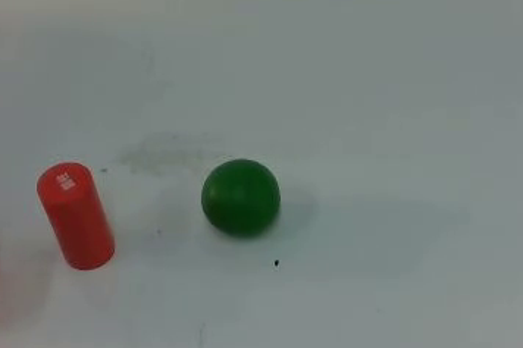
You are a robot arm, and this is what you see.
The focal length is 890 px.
<question>Where, right or left, would the red cylinder at pixel 68,193 be in a top-bottom flipped copy of the picture?
(A) left
(B) right</question>
<answer>A</answer>
<question>To push the red cylinder at pixel 68,193 off the farther of the photo's left and right edges, which side of it do I poke, right or left?
(A) left
(B) right</question>
<answer>A</answer>
